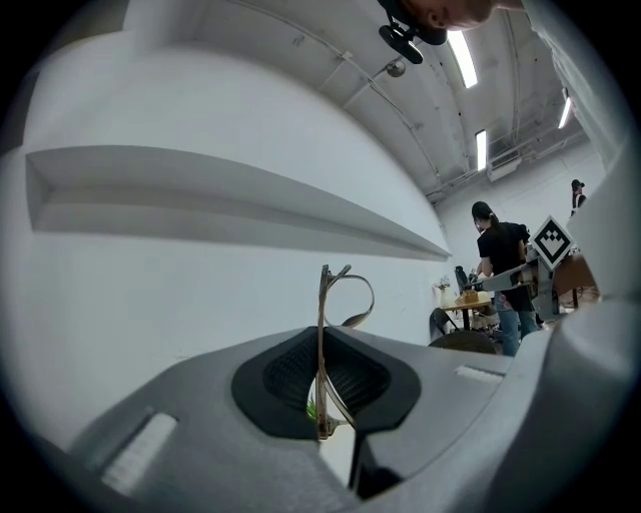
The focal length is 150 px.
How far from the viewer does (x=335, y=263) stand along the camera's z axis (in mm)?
643

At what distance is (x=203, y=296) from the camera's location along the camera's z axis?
0.32 m

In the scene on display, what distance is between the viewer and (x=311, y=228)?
623 millimetres

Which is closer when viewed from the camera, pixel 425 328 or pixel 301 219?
pixel 301 219

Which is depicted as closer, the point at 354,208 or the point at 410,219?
the point at 354,208

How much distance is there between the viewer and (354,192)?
61.7 cm

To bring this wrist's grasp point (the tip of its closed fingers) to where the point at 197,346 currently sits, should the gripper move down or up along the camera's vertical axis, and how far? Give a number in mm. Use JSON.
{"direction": "down", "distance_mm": 171}

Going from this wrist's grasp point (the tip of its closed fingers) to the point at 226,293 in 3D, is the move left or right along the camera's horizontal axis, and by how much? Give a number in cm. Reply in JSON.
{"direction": "left", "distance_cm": 25.7}

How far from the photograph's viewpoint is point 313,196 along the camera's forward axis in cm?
50.8

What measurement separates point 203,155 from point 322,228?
1.644 feet

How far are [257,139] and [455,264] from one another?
5.04 m

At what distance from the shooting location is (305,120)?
2.088ft

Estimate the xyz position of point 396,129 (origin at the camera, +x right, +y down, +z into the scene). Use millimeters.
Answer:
(1109, -1815, 1712)

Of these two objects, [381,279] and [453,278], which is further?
[453,278]

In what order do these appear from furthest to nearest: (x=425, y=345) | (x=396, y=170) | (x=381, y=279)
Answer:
(x=396, y=170) → (x=425, y=345) → (x=381, y=279)

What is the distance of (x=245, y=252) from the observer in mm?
424

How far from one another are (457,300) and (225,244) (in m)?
2.29

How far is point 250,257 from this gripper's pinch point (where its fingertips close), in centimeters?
38.9

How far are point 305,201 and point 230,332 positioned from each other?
18.59 inches

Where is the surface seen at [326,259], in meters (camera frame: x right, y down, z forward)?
(0.022, 0.024, 0.618)

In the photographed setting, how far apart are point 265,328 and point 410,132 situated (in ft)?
9.29

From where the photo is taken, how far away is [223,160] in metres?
0.29

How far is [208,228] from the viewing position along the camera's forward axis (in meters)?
0.37

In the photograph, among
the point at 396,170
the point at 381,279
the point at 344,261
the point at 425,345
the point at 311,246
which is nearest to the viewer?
the point at 311,246

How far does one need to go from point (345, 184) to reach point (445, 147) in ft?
11.22

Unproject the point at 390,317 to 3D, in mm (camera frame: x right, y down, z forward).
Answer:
(399, 369, 785)

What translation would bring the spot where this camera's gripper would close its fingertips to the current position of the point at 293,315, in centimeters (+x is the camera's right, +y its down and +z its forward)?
(-9.2, 14.4, 34.5)
